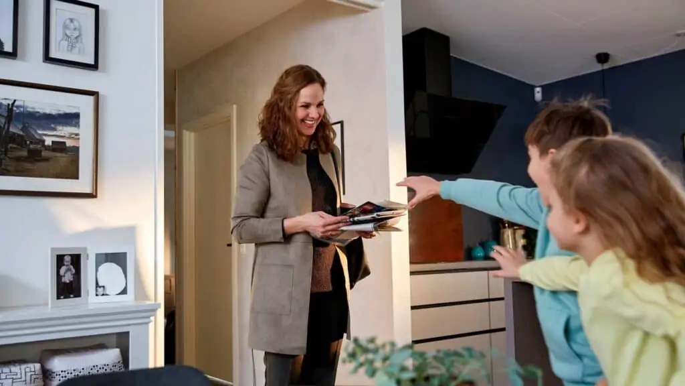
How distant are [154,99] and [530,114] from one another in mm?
3784

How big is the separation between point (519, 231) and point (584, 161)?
358 centimetres

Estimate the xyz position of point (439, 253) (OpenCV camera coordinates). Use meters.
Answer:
(0.66, 0.41, 4.19)

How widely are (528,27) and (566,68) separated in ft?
3.56

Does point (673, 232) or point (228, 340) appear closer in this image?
point (673, 232)

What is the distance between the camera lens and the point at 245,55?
4098 millimetres

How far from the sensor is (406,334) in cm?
305

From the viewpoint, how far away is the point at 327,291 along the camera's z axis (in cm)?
199

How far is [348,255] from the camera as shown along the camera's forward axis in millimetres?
2125

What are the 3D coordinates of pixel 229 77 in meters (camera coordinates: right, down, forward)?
(-0.78, -0.80, 4.25)

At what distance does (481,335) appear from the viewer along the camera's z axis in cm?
382

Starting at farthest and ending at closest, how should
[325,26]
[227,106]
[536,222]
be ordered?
[227,106] → [325,26] → [536,222]

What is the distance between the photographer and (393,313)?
9.94ft

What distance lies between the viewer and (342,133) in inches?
134

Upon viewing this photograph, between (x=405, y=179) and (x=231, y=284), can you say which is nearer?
(x=405, y=179)

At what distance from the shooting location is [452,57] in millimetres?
4648

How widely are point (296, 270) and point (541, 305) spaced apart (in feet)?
2.59

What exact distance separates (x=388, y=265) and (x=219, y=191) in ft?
5.97

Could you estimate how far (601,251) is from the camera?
109 cm

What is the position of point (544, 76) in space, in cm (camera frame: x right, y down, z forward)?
(168, -97, 512)

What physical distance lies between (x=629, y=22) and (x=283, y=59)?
219cm

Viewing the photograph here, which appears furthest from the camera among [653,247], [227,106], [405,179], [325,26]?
[227,106]

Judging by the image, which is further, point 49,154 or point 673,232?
point 49,154
